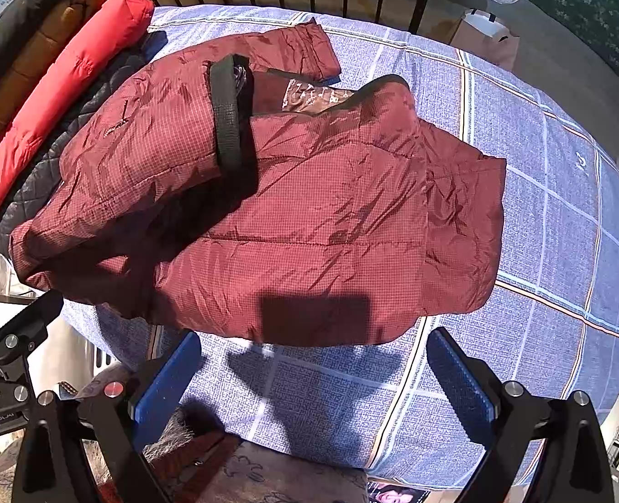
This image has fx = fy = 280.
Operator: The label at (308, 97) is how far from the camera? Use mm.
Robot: 287 mm
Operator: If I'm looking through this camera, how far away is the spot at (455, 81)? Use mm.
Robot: 334 mm
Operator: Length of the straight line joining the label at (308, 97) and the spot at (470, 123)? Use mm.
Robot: 236 mm
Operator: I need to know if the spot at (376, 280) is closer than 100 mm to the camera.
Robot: no
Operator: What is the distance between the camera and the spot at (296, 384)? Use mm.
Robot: 303 mm
